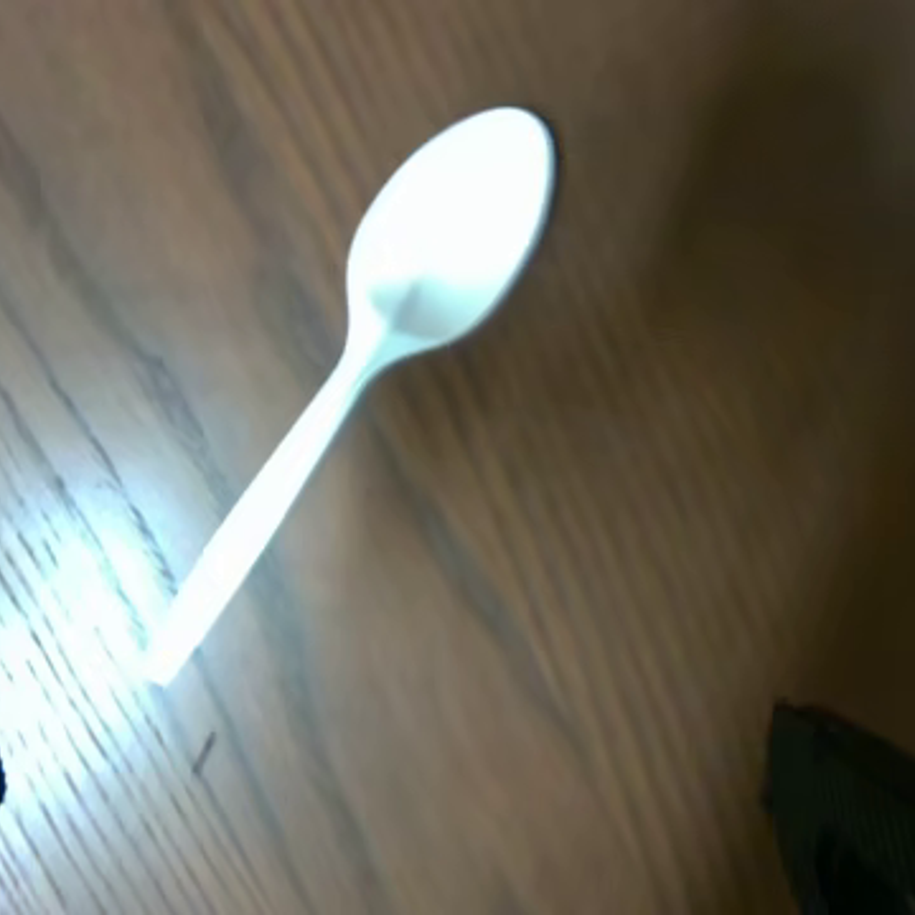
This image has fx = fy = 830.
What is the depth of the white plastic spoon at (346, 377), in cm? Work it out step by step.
Real size: about 16.7 cm
Edges: (146, 658), (533, 117)
Size in pixels = sqrt((533 - 146)^2 + (658 - 117)^2) = 665 px
Depth = focal length * real size / size in pixels = 830 * 16.7 / 665 = 20.8 cm
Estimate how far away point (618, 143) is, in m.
0.203
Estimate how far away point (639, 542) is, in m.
0.215
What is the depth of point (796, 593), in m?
0.217
